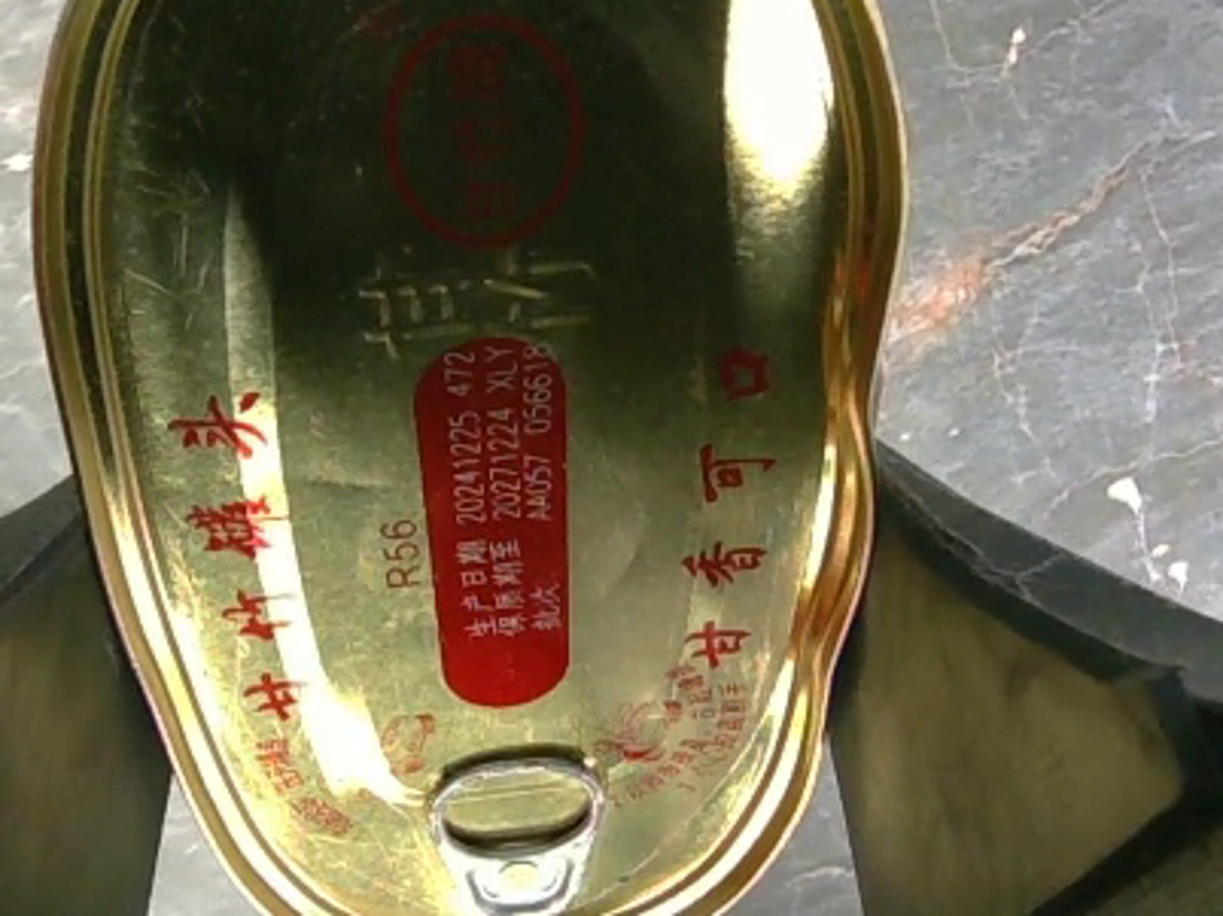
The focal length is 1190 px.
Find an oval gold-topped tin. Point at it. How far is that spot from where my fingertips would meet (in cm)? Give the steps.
Where the fingertips would meet: at (505, 452), depth ≈ 14.9 cm
Oval gold-topped tin: at (470, 193), depth ≈ 8.8 cm
Ahead = object depth - fingertip depth = 8.8 - 14.9 = -6.1 cm
Right of the fingertips ≈ -0.2 cm
Down from the fingertips ≈ -2.6 cm
Total distance = sqrt(ahead^2 + right^2 + down^2) = sqrt((-6.1)^2 + (-0.2)^2 + (-2.6)^2) = 6.6 cm
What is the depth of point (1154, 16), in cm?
15.2
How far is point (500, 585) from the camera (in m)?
0.103
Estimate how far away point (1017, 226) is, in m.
0.168
